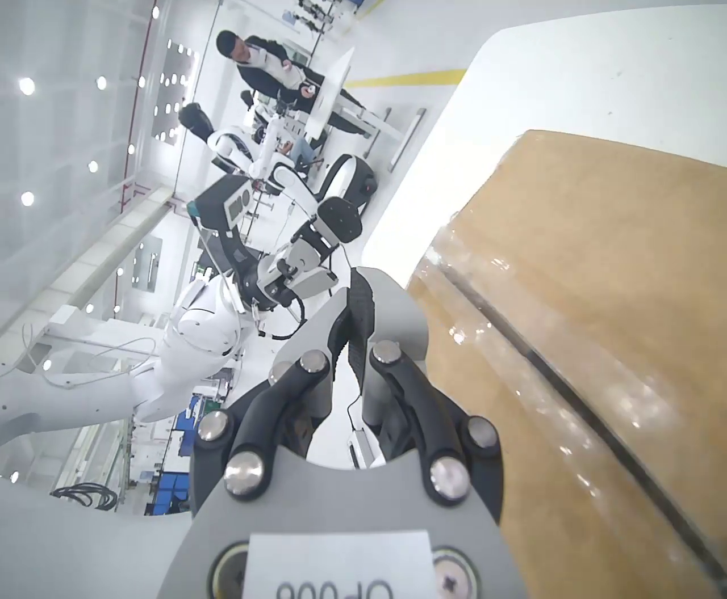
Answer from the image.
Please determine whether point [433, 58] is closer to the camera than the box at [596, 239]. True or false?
false
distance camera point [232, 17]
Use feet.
16.7 ft
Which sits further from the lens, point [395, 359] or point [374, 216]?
point [374, 216]
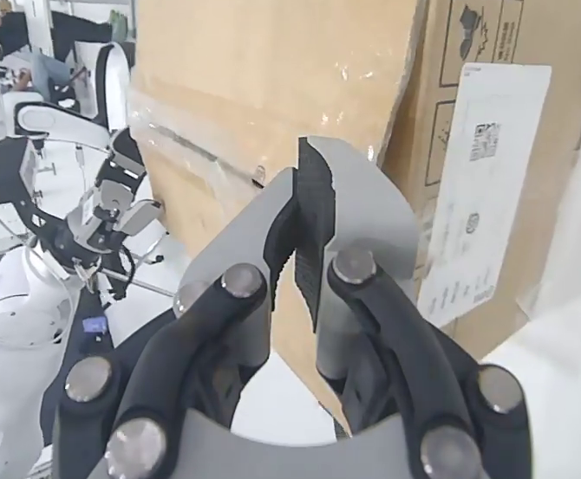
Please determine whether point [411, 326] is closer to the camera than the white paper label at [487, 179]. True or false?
true
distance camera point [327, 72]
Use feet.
0.5 ft
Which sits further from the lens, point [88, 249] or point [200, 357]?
point [88, 249]
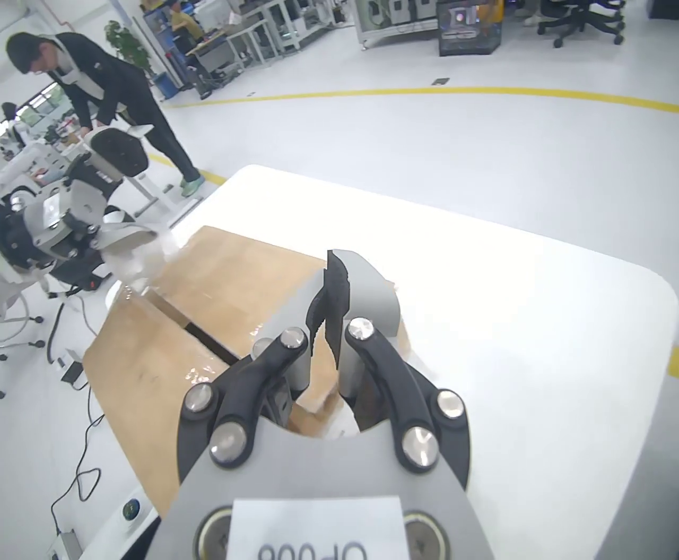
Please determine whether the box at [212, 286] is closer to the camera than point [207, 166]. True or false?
true
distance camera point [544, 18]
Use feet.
6.2 ft
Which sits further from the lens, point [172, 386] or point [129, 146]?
point [129, 146]
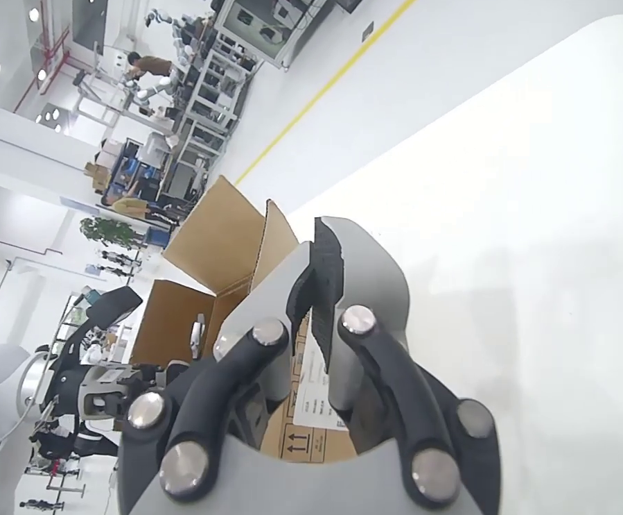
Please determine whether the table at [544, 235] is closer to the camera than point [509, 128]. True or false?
true
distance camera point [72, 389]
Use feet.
1.2 ft
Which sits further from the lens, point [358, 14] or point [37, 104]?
point [37, 104]
